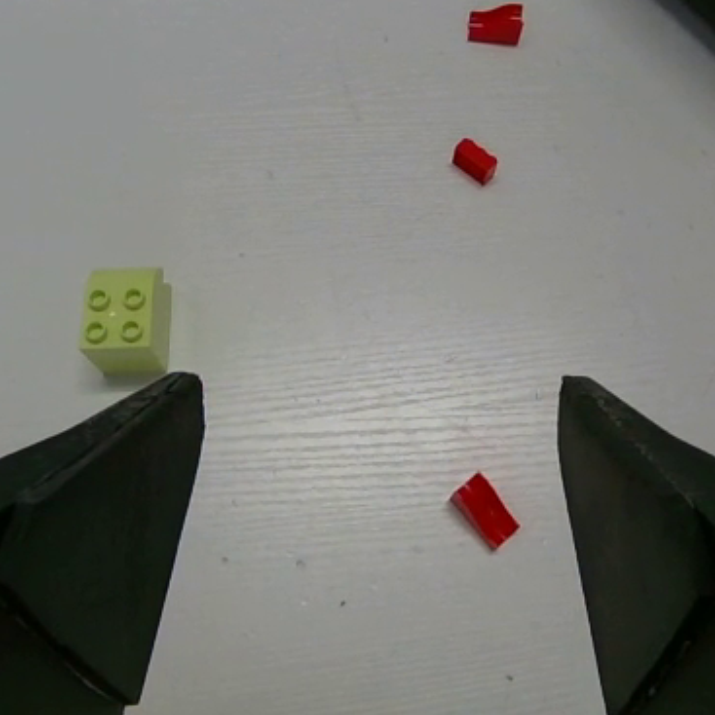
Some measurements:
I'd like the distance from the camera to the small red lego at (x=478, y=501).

35.8cm

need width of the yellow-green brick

4.1cm

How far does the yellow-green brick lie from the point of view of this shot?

35.4cm

